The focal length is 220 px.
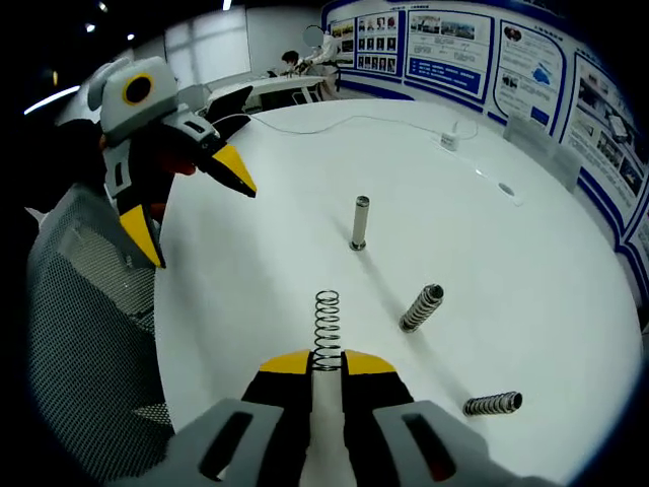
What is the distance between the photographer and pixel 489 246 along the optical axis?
0.216 m

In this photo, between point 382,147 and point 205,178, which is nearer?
point 205,178

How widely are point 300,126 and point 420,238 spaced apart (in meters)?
0.422

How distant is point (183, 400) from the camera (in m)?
0.115

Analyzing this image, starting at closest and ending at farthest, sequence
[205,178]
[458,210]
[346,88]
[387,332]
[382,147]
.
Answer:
[387,332] → [458,210] → [205,178] → [382,147] → [346,88]

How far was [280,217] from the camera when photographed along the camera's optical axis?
24.7 cm

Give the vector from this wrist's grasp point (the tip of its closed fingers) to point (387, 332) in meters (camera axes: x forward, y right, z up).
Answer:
(0.034, 0.044, -0.004)

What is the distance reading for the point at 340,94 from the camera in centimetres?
343.2

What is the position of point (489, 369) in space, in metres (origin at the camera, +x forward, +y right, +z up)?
(0.127, 0.142, -0.105)

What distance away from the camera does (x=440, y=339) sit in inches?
5.98

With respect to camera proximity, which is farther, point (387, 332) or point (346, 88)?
point (346, 88)

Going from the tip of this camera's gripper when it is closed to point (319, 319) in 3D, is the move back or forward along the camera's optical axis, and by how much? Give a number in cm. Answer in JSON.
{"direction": "forward", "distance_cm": 4.3}

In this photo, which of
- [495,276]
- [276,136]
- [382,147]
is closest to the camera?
[495,276]

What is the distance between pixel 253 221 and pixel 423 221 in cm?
20.5

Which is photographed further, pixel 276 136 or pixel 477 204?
pixel 276 136

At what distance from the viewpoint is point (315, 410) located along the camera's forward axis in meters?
0.122

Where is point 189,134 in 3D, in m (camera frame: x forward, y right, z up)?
(0.129, -0.114, 0.096)

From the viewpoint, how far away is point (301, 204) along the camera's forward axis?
0.262 meters

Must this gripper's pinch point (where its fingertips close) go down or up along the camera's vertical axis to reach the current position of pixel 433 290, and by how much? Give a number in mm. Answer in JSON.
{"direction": "up", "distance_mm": 38}

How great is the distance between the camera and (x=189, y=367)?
13.5cm

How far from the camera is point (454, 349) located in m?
0.145

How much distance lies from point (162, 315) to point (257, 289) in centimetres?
11.1

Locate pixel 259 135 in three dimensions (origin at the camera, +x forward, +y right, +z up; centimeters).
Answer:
(44.3, -16.6, 27.8)

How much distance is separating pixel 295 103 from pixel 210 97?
37.65 inches

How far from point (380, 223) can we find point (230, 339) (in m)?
0.194

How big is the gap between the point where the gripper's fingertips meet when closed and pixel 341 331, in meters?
0.037

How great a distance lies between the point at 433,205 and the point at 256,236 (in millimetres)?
230
